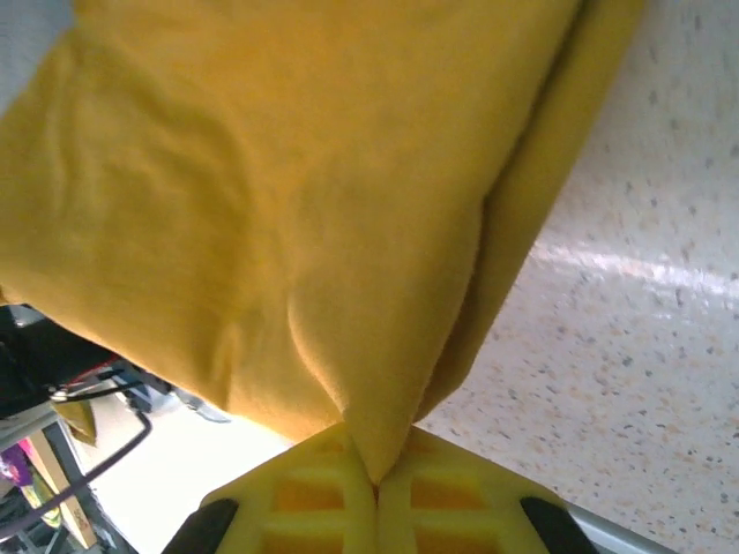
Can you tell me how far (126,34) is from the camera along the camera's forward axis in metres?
0.193

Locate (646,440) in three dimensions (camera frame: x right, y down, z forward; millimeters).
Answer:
(100, 58, 163)

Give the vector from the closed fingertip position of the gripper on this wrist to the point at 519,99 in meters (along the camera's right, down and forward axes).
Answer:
(0.036, -0.080, 0.020)

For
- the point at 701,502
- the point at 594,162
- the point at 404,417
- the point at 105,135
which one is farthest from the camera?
the point at 105,135

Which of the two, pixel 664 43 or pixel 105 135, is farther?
pixel 105 135

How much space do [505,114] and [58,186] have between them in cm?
18.7

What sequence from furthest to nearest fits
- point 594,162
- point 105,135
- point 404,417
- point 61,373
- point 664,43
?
1. point 61,373
2. point 105,135
3. point 594,162
4. point 664,43
5. point 404,417

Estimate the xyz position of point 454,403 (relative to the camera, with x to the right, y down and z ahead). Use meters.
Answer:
(0.039, 0.057, 0.212)

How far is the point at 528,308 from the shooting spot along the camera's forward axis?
0.559ft

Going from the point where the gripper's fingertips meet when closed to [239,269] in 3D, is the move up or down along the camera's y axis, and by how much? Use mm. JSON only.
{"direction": "up", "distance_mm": 39}

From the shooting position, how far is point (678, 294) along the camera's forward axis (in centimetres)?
13.9

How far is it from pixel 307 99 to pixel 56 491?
2.997ft

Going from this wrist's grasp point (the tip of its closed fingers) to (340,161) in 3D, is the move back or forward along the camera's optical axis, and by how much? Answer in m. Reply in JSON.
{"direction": "forward", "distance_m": 0.053}

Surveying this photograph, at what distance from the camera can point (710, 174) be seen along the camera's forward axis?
0.402 feet

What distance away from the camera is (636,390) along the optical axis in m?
0.158

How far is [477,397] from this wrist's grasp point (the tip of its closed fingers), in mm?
120

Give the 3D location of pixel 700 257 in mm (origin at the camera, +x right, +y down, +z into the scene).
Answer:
(97, -7, 132)

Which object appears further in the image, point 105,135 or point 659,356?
point 105,135

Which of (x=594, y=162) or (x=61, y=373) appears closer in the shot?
(x=594, y=162)

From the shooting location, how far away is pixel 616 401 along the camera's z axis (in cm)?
16.4

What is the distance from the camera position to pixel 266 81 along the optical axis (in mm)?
168

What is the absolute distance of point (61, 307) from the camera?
0.164m

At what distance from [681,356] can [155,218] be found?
0.632 ft

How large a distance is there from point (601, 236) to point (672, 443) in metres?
0.080

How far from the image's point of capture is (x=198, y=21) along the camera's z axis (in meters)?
0.176

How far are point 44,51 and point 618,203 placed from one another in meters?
0.361

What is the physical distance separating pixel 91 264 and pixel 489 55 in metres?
0.154
